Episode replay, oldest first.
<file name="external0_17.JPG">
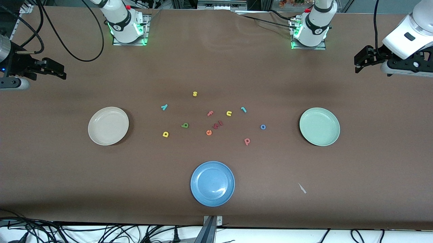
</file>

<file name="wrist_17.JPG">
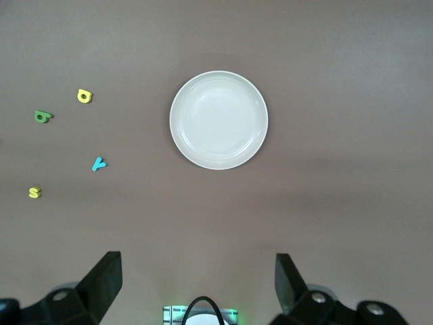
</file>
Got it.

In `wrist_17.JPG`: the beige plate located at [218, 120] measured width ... 199 mm
